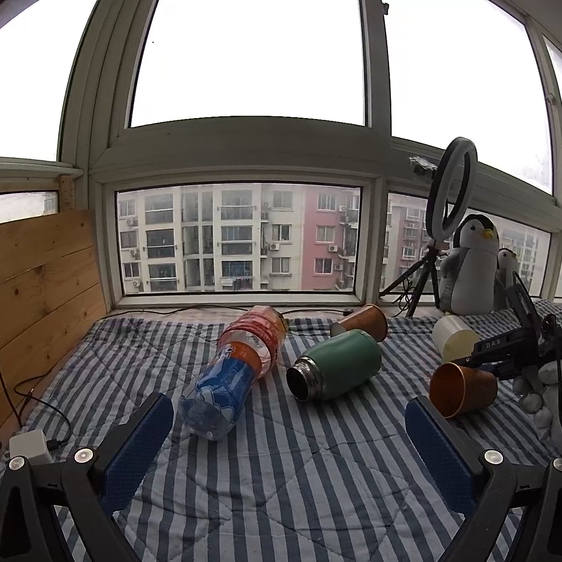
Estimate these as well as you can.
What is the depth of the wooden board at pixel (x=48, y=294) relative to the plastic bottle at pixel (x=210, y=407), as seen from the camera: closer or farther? farther
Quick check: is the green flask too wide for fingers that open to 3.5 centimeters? yes
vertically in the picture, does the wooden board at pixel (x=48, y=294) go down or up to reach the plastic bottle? down
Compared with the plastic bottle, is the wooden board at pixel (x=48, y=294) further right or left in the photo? left
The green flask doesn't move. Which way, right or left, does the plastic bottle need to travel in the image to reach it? right
